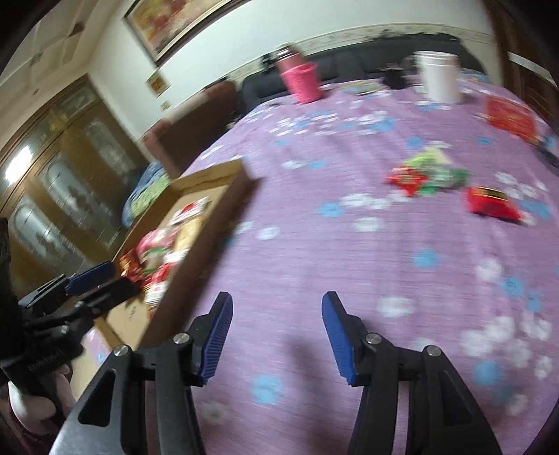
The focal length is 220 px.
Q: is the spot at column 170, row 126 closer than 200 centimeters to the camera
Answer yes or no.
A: Yes
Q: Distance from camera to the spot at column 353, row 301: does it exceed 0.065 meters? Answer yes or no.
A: Yes
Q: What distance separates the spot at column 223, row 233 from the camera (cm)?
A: 26.7 centimeters
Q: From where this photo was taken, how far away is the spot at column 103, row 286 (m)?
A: 0.113 meters
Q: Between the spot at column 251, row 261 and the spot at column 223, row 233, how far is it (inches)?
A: 2.8 inches
